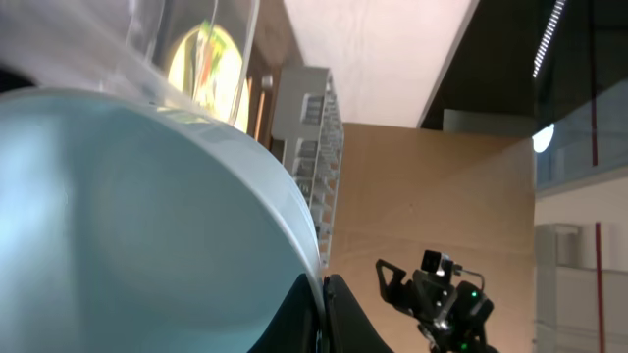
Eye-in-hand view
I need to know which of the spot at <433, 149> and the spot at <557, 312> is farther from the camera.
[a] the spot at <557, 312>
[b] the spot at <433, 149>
[a]
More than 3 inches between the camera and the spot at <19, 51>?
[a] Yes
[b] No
[a]
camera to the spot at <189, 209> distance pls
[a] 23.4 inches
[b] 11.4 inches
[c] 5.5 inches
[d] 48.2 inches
[c]
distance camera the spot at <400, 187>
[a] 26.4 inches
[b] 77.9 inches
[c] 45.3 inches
[c]
